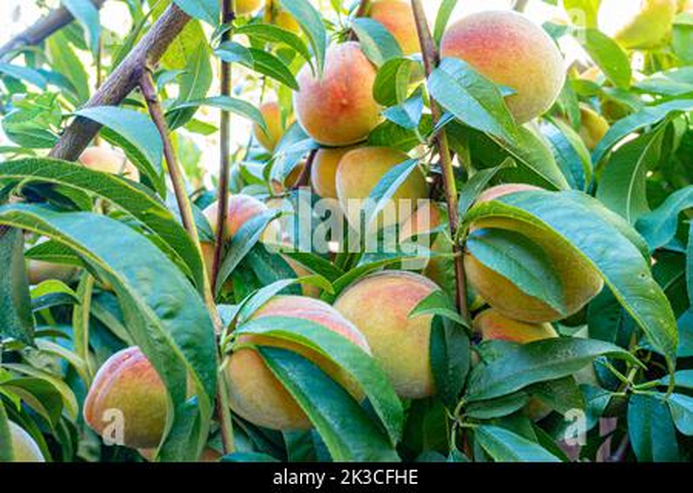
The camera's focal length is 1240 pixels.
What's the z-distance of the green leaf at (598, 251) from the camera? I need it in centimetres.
55.8 cm.
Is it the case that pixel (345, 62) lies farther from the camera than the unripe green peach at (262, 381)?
Yep.
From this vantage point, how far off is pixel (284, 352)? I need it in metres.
0.547 m.
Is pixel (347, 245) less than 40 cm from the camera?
Nope.
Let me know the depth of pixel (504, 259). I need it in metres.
0.596 m.
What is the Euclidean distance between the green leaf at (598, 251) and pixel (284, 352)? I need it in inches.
5.8 in.
